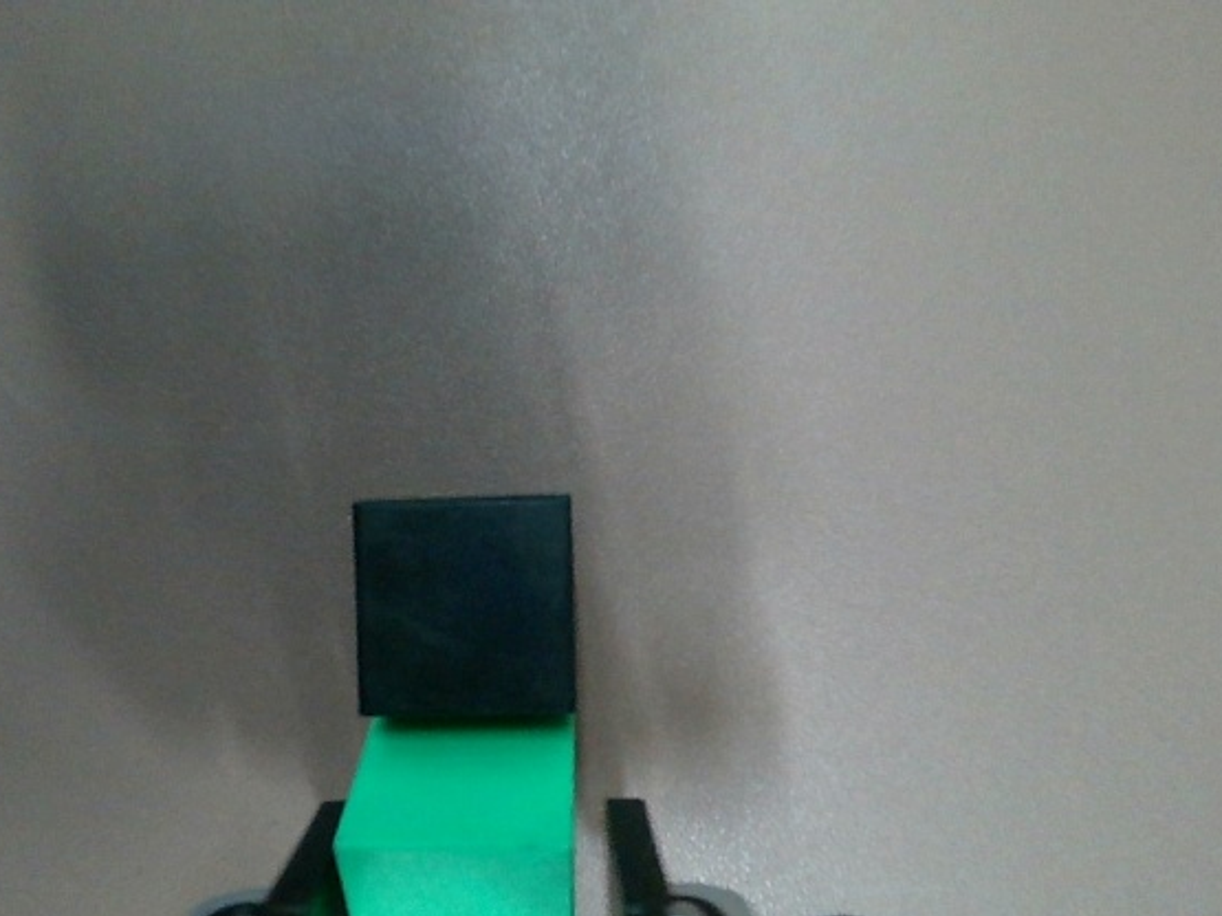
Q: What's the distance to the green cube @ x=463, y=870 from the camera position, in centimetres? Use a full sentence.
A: Seen from the camera, the green cube @ x=463, y=870 lies at a depth of 12.4 centimetres.
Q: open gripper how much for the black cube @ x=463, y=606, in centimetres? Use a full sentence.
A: The width of the black cube @ x=463, y=606 is 3.3 centimetres.
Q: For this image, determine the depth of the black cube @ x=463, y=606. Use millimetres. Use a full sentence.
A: Relative to the camera, the black cube @ x=463, y=606 sits at a depth of 131 millimetres.
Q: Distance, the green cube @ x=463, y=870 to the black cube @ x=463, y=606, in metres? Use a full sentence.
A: From the green cube @ x=463, y=870 to the black cube @ x=463, y=606 it is 0.039 metres.
